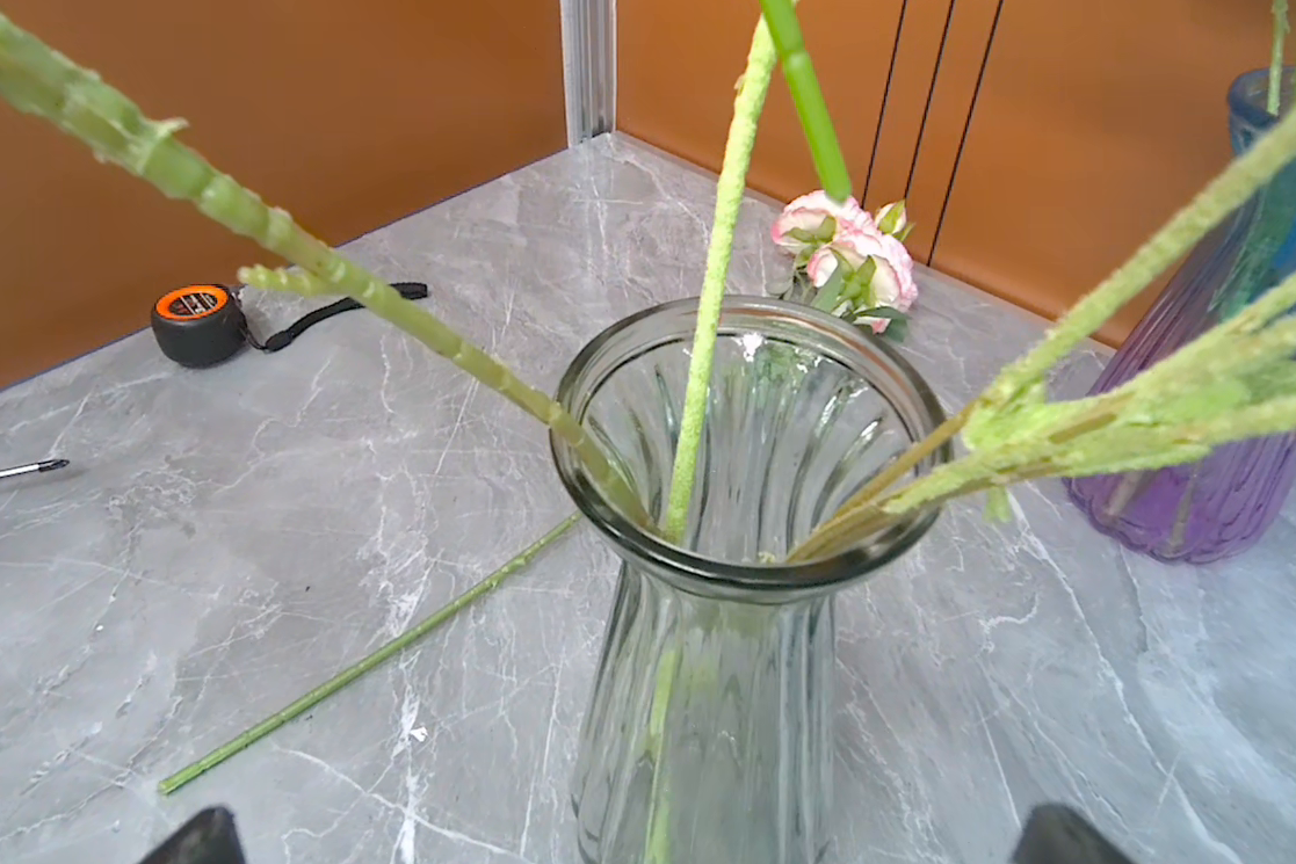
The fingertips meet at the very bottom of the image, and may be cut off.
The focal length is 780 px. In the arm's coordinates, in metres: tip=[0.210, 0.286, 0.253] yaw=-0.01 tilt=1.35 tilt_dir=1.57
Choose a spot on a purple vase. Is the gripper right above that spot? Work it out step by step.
Purple vase: at (1194, 510)
Where the gripper would land: below the picture
Offset right in the picture ≈ 0.296 m
Offset up in the picture ≈ 0.236 m
Picture right, in the arm's axes = (cos(yaw), sin(yaw)) = (cos(-0.01), sin(-0.01)) = (1.000, -0.010)
Picture up, in the arm's axes = (-sin(yaw), cos(yaw)) = (0.010, 1.000)
Move = offset right × picture right + offset up × picture up = 0.296 × (1.000, -0.010) + 0.236 × (0.010, 1.000) = (0.298, 0.233) m
New position = tip + move = (0.210, 0.286) + (0.298, 0.233) = (0.508, 0.519) m
Distance to move = √(0.298² + 0.233²) = 0.378 m
Lined up (within 0.02 m)? 0.378 ≥ 0.02, so no
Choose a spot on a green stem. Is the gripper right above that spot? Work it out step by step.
Green stem: at (344, 679)
Where the gripper would land: below the picture
Offset right in the picture ≈ -0.137 m
Offset up in the picture ≈ 0.170 m
Picture right, in the arm's axes = (cos(yaw), sin(yaw)) = (cos(-0.01), sin(-0.01)) = (1.000, -0.010)
Picture up, in the arm's axes = (-sin(yaw), cos(yaw)) = (0.010, 1.000)
Move = offset right × picture right + offset up × picture up = -0.137 × (1.000, -0.010) + 0.170 × (0.010, 1.000) = (-0.135, 0.171) m
New position = tip + move = (0.210, 0.286) + (-0.135, 0.171) = (0.075, 0.457) m
Distance to move = √((-0.135)² + 0.171²) = 0.218 m
Lined up (within 0.02 m)? 0.218 ≥ 0.02, so no
